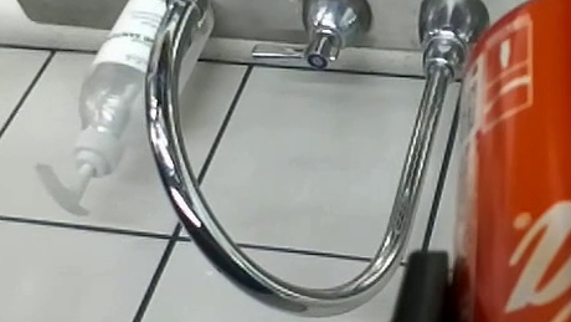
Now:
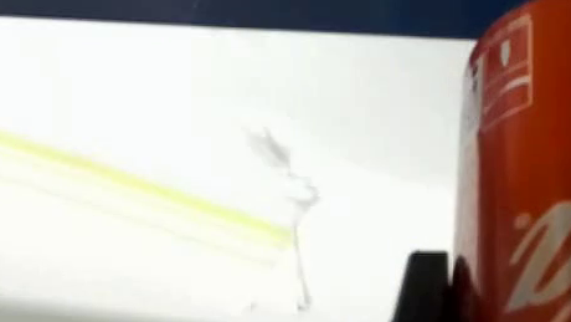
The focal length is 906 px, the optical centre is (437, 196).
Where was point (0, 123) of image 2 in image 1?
out of view
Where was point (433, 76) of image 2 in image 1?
out of view
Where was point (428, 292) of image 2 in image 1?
on the gripper
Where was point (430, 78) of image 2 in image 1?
out of view
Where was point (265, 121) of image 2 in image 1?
out of view
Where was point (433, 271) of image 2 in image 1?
on the gripper
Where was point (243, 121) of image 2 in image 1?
out of view
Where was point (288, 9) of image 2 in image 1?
out of view
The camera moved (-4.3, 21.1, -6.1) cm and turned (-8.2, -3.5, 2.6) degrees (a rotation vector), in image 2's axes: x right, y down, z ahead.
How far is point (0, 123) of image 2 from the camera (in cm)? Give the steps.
In image 1: out of view, so can't triangulate
Depth: about 31.5 cm
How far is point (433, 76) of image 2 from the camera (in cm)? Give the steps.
In image 1: out of view, so can't triangulate
Depth: about 24.7 cm
